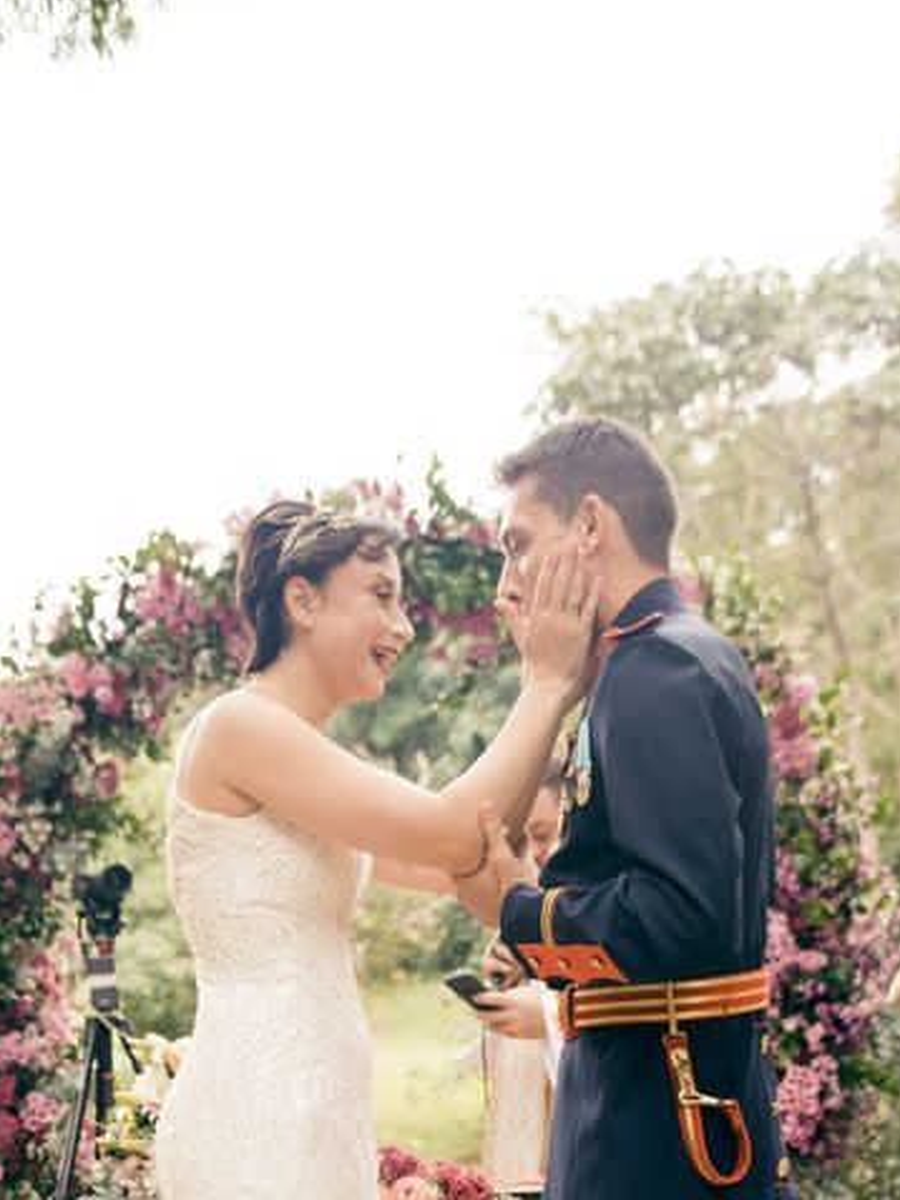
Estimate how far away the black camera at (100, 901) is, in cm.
544.5
